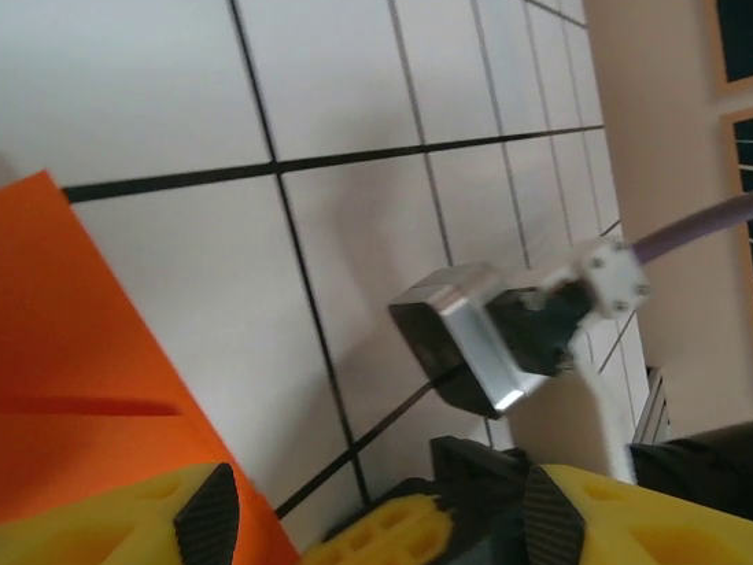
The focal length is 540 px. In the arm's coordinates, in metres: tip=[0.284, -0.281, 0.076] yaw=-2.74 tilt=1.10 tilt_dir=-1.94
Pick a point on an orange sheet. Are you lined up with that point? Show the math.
Orange sheet: pixel (63, 403)
Going straight down, the gripper lands at: (169, 468)
Gap right in the image ≈ -0.026 m
Gap up in the image ≈ 0.014 m
Image right, in the arm's axes = (cos(yaw), sin(yaw)) = (cos(-2.74), sin(-2.74)) = (-0.920, -0.391)
Image up, in the arm's axes = (-sin(yaw), cos(yaw)) = (0.391, -0.920)
Move = gap right × image right + gap up × image up = -0.026 × (-0.920, -0.391) + 0.014 × (0.391, -0.920) = (0.029, -0.003) m
New position = tip + move = (0.284, -0.281) + (0.029, -0.003) = (0.313, -0.284) m
Distance to move = √(0.029² + (-0.003)²) = 0.029 m
Lined up (within 0.02 m)? 0.029 ≥ 0.02, so no
